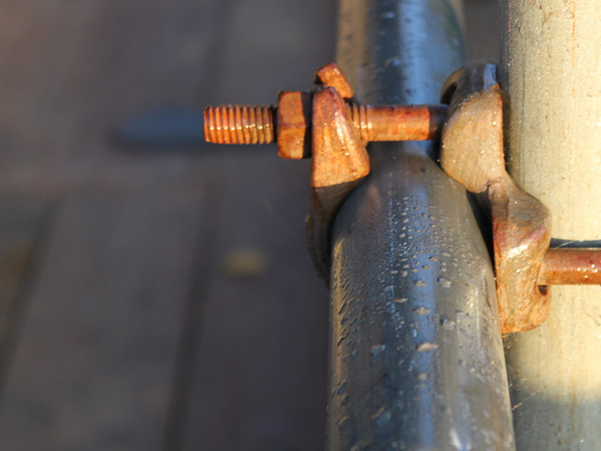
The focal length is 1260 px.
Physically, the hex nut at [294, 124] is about 2.1 cm in length.
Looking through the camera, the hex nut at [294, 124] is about 39.6 cm away.
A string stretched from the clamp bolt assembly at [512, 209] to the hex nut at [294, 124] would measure 7.4 cm.
